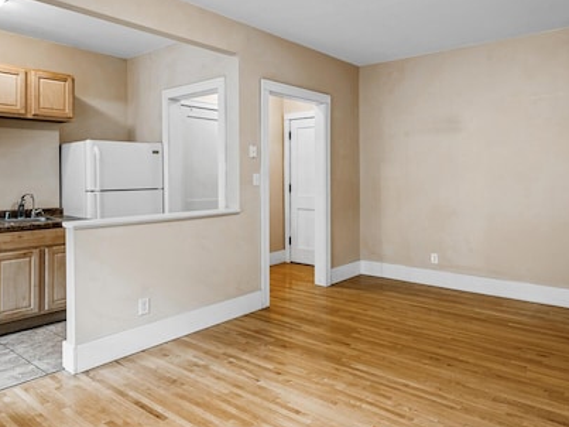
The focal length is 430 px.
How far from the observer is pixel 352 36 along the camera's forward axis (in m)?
4.28

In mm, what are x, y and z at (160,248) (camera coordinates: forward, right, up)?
(3605, -973, -265)

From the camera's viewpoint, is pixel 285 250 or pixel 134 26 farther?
pixel 285 250

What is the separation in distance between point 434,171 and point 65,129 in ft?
13.8

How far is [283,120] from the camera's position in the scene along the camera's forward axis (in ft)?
21.3

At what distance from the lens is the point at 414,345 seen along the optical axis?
3.37 m

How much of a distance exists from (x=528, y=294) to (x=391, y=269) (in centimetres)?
161

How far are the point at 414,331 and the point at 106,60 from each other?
4564 millimetres

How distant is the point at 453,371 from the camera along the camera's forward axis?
291 cm

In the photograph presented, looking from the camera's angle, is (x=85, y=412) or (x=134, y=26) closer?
(x=85, y=412)

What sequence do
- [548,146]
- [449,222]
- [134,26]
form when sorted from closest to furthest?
[134,26]
[548,146]
[449,222]

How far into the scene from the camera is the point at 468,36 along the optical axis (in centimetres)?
420

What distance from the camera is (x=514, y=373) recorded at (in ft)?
9.25

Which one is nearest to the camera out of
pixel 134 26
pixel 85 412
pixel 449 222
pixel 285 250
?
pixel 85 412

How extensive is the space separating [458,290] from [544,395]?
7.63ft

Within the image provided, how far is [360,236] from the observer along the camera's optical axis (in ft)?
18.8

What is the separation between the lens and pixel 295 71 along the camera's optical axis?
4.58 m

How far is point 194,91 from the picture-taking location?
15.0 ft

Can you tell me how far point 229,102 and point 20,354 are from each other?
2.61 m

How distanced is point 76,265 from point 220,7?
7.55 ft

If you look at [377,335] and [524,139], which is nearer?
[377,335]

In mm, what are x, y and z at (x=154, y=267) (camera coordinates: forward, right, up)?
(3579, -1005, -417)

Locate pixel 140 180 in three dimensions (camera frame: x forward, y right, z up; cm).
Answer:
(486, -153, 37)
